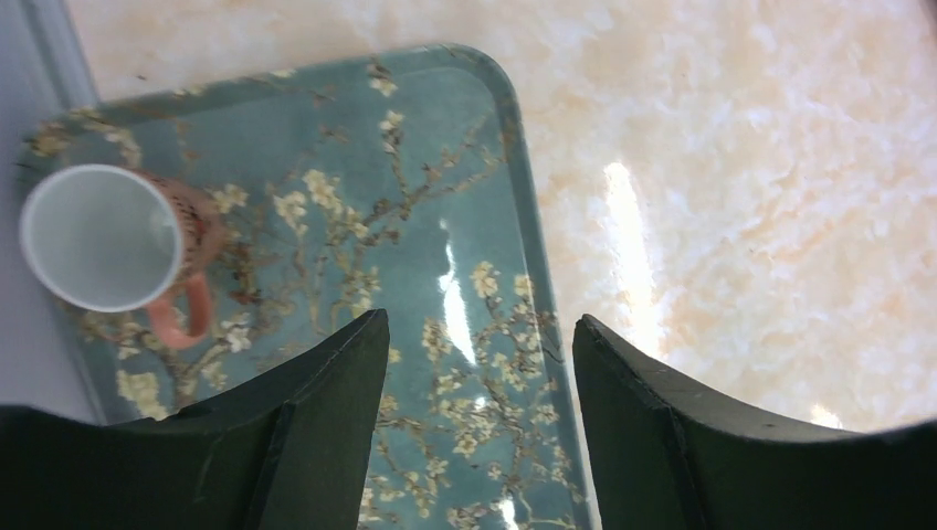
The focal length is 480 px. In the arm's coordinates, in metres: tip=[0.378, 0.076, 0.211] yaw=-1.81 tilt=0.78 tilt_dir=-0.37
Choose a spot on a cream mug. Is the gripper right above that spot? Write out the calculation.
Cream mug: at (122, 229)
Going straight down, the gripper lands at: (442, 267)
Gap right in the image ≈ -0.177 m
Gap up in the image ≈ 0.028 m
Image right, in the arm's axes = (cos(yaw), sin(yaw)) = (cos(-1.81), sin(-1.81)) = (-0.237, -0.972)
Image up, in the arm's axes = (-sin(yaw), cos(yaw)) = (0.972, -0.237)
Move = gap right × image right + gap up × image up = -0.177 × (-0.237, -0.972) + 0.028 × (0.972, -0.237) = (0.069, 0.165) m
New position = tip + move = (0.378, 0.076) + (0.069, 0.165) = (0.447, 0.241) m
Distance to move = √(0.069² + 0.165²) = 0.179 m
Lined up (within 0.02 m)? 0.179 ≥ 0.02, so no
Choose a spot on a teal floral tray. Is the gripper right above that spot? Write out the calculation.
Teal floral tray: at (356, 157)
Going straight down, the gripper lands at: (442, 267)
Gap right in the image ≈ -0.057 m
Gap up in the image ≈ 0.074 m
Image right, in the arm's axes = (cos(yaw), sin(yaw)) = (cos(-1.81), sin(-1.81)) = (-0.237, -0.972)
Image up, in the arm's axes = (-sin(yaw), cos(yaw)) = (0.972, -0.237)
Move = gap right × image right + gap up × image up = -0.057 × (-0.237, -0.972) + 0.074 × (0.972, -0.237) = (0.085, 0.038) m
New position = tip + move = (0.378, 0.076) + (0.085, 0.038) = (0.463, 0.114) m
Distance to move = √(0.085² + 0.038²) = 0.093 m
Lined up (within 0.02 m)? 0.093 ≥ 0.02, so no
